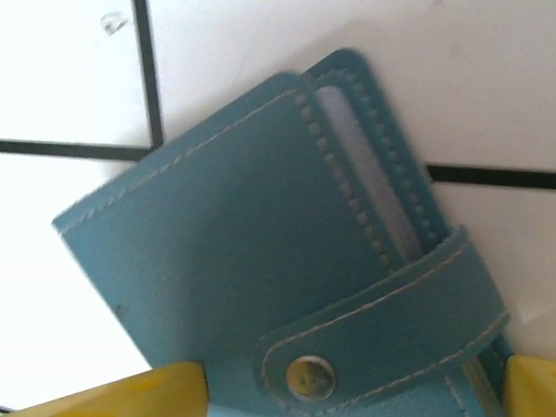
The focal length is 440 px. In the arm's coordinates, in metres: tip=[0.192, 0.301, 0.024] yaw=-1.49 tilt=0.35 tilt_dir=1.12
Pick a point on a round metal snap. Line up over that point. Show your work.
Round metal snap: at (311, 376)
Where the gripper would land: (352, 384)
Offset right in the image ≈ -0.005 m
Offset up in the image ≈ 0.008 m
Image right, in the arm's axes = (cos(yaw), sin(yaw)) = (cos(-1.49), sin(-1.49)) = (0.081, -0.997)
Image up, in the arm's axes = (-sin(yaw), cos(yaw)) = (0.997, 0.081)
Move = offset right × image right + offset up × image up = -0.005 × (0.081, -0.997) + 0.008 × (0.997, 0.081) = (0.008, 0.006) m
Target = tip + move = (0.192, 0.301) + (0.008, 0.006) = (0.200, 0.307) m
Distance to move = √(0.008² + 0.006²) = 0.010 m
Already lined up (within 0.02 m)? 0.010 < 0.02, so yes
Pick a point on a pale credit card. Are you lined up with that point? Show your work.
Pale credit card: at (371, 169)
Where the gripper would land: (352, 384)
Offset right in the image ≈ 0.004 m
Offset up in the image ≈ 0.046 m
Image right, in the arm's axes = (cos(yaw), sin(yaw)) = (cos(-1.49), sin(-1.49)) = (0.081, -0.997)
Image up, in the arm's axes = (-sin(yaw), cos(yaw)) = (0.997, 0.081)
Move = offset right × image right + offset up × image up = 0.004 × (0.081, -0.997) + 0.046 × (0.997, 0.081) = (0.046, 0.000) m
Target = tip + move = (0.192, 0.301) + (0.046, 0.000) = (0.238, 0.301) m
Distance to move = √(0.046² + 0.000²) = 0.046 m
Lined up (within 0.02 m)? 0.046 ≥ 0.02, so no
